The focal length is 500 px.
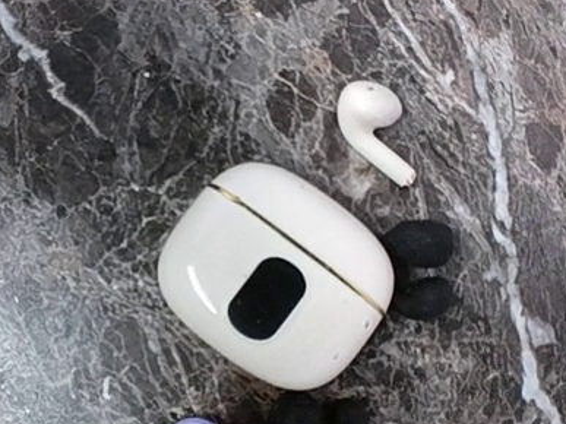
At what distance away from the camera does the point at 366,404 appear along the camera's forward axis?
0.131 metres

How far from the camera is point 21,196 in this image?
0.413ft

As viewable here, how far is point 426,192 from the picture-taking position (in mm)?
141

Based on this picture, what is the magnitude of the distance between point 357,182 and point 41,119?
0.091 meters

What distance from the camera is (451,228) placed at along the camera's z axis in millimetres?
141

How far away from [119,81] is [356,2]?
0.250ft

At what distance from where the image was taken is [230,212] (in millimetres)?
111

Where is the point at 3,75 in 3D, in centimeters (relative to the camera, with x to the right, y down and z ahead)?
(-8.2, -4.1, 12.9)

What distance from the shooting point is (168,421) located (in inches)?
4.88

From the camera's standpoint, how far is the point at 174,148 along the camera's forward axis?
13.3cm

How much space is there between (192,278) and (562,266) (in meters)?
0.116

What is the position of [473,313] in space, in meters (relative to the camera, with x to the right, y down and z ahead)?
(0.056, 0.029, 0.138)

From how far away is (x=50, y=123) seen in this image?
0.130m

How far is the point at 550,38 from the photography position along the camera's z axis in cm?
15.5

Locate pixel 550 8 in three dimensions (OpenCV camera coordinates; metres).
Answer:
(0.101, -0.073, 0.157)

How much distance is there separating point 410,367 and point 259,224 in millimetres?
63

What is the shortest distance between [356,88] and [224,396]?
3.50 inches

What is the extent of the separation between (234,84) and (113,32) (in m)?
0.040

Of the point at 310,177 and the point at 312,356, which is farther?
the point at 310,177

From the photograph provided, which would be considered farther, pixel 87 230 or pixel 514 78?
pixel 514 78
